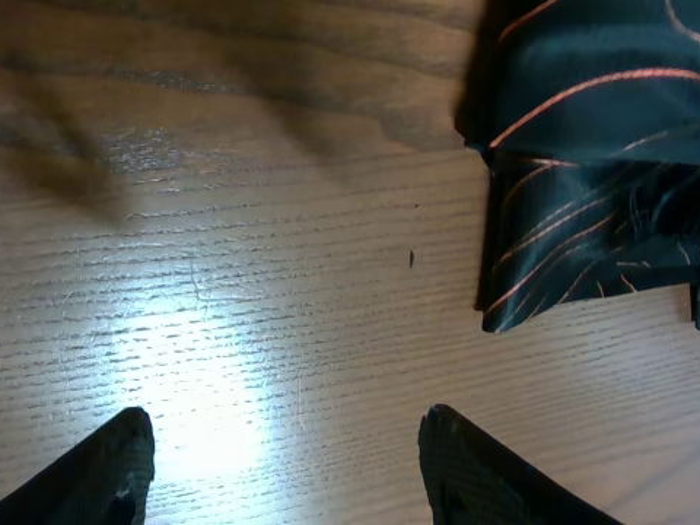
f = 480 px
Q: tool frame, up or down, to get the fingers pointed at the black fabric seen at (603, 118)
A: In gripper coordinates, the vertical direction toward the black fabric seen at (603, 118) is up.
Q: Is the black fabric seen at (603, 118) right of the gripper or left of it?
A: In this image, the black fabric seen at (603, 118) sits on the gripper's right.
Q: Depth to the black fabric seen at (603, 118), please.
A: In camera coordinates, the black fabric seen at (603, 118) has a depth of 12.7 centimeters.
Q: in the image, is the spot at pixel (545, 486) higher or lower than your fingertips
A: The spot at pixel (545, 486) is lower in the image.
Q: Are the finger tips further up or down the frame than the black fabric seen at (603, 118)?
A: The finger tips are further down in the frame.
